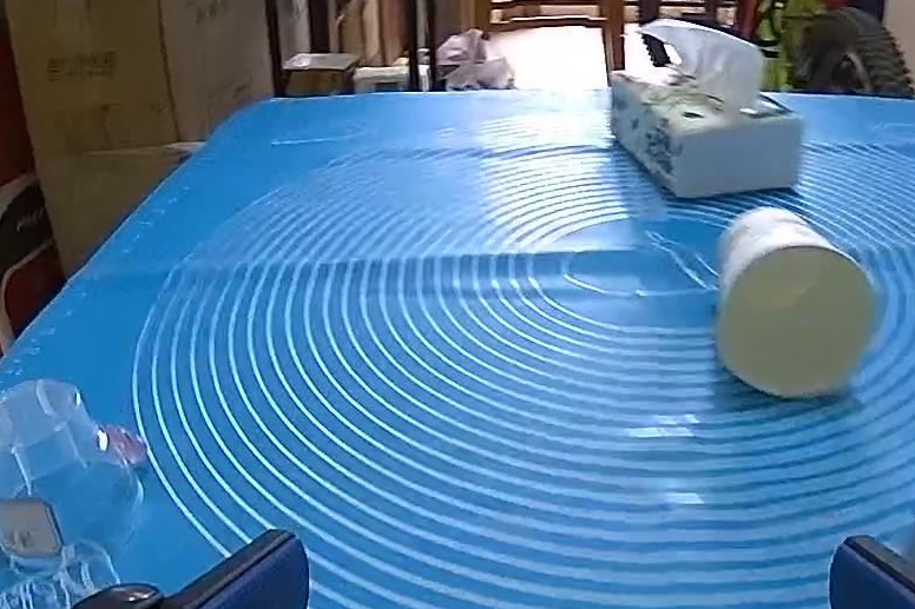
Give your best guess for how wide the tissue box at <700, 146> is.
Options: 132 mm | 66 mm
66 mm
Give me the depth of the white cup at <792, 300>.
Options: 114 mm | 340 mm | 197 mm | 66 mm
340 mm
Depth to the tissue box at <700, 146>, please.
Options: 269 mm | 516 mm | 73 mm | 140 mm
516 mm
